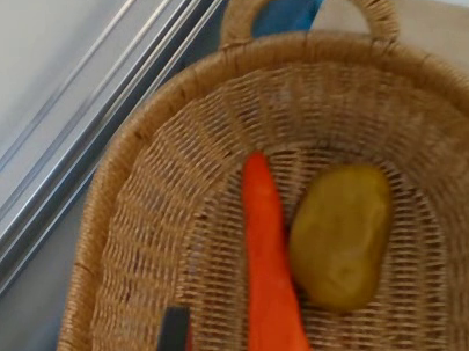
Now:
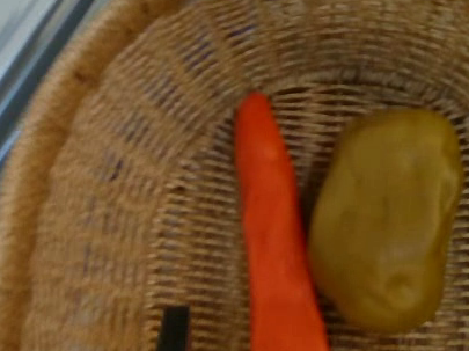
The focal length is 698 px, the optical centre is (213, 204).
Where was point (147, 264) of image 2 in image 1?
[179, 267]
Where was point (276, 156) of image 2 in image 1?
[270, 195]
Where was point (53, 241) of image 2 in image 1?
[116, 243]
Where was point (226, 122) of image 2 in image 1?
[237, 172]
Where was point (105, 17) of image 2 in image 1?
[157, 98]
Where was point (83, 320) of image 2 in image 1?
[132, 301]
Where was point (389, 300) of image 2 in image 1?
[340, 284]
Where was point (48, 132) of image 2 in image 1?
[117, 170]
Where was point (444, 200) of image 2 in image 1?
[375, 221]
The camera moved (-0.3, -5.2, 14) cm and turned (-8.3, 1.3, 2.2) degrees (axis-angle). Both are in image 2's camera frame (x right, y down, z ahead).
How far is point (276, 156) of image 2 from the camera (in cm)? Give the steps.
Match in image 1: (270, 195)
Lens distortion: small
With the camera's turn undone = (270, 195) rotated by (8.3, -1.3, -2.2) degrees = (252, 91)
Disparity in y = 91 - 156 = -65 px
Pixels from centre = 91 - 204 = -113 px
Depth = (focal length * move down - pixels from centre * move ahead) / disparity = (698 * (-5.2) - (-113) * 14) / (-65) = (-3629.6 - (-1582)) / (-65) = -2047.6 / (-65) = 31.5 cm
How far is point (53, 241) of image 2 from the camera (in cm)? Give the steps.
Match in image 1: (116, 243)
Lens distortion: small
With the camera's turn undone = (116, 243) rotated by (8.3, -1.3, -2.2) degrees = (99, 146)
Disparity in y = 146 - 241 = -95 px
Pixels from centre = 146 - 204 = -58 px
Depth = (focal length * move down - pixels from centre * move ahead) / disparity = (698 * (-5.2) - (-58) * 14) / (-95) = (-3629.6 - (-812)) / (-95) = -2817.6 / (-95) = 29.7 cm
